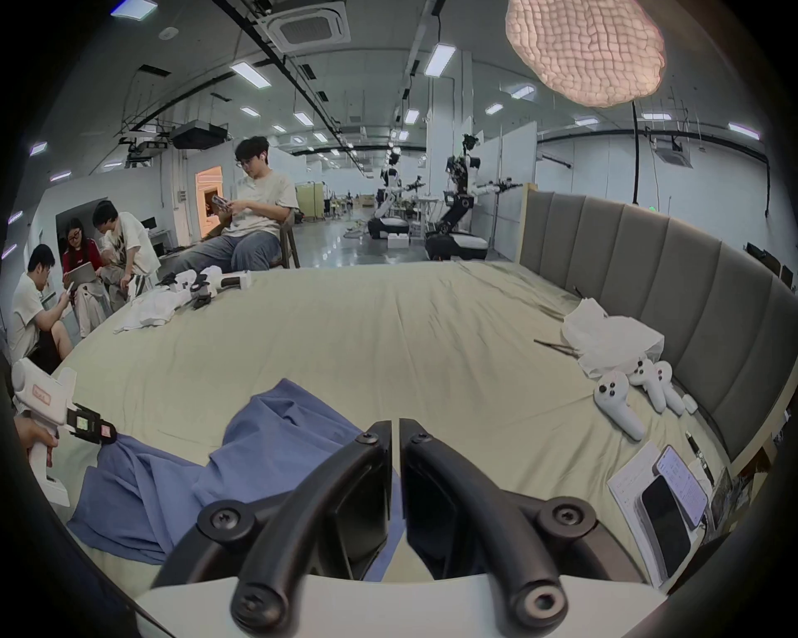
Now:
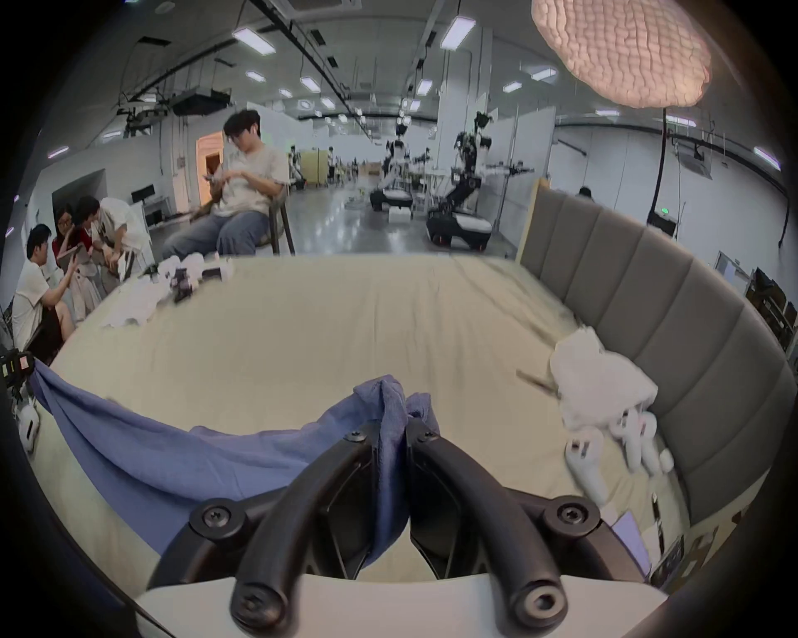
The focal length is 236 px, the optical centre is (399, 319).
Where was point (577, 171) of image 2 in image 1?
[564, 183]
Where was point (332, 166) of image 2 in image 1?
[327, 200]
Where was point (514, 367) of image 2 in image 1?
[531, 337]
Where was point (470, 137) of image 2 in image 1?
[460, 159]
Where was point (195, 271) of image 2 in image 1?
[214, 280]
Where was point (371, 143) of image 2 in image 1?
[363, 177]
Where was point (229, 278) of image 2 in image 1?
[248, 286]
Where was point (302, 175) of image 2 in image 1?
[300, 209]
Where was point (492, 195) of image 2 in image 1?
[485, 214]
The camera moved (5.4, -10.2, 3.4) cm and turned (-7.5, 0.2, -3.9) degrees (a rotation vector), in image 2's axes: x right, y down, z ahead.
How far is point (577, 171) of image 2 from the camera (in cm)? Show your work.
Same point in image 1: (564, 183)
Lens distortion: too large to triangulate
Depth ≈ 500.3 cm
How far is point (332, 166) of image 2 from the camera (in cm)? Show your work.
Same point in image 1: (327, 200)
Lens distortion: too large to triangulate
Depth ≈ 550.6 cm
